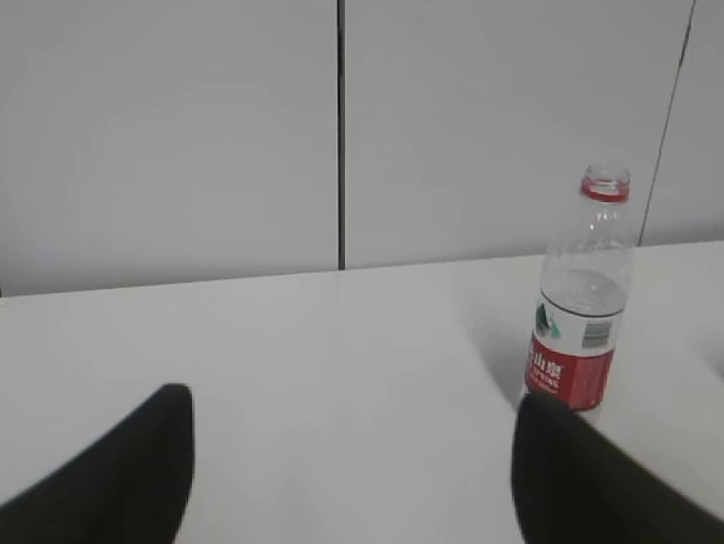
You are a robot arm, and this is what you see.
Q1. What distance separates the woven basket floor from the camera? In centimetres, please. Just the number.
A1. not visible

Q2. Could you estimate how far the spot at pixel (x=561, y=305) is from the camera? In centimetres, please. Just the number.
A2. 42.3

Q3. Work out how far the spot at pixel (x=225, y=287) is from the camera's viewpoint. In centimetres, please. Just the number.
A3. 68.4

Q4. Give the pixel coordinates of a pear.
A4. not in this picture

